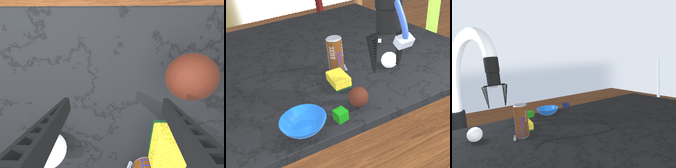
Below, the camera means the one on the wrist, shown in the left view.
Query: Measure how far the spot at x=25, y=129 and the sponge at x=163, y=147 are from each other.
A. 24 centimetres B. 15 centimetres C. 38 centimetres
Result: A.
Query: Quick one: depth of the sponge at x=163, y=147?
A. 30 centimetres B. 20 centimetres C. 43 centimetres D. 14 centimetres
Result: B.
Query: Could you check if the ball at x=192, y=76 is closer to the camera than 7.8 centimetres?
A. No B. Yes
Result: A.
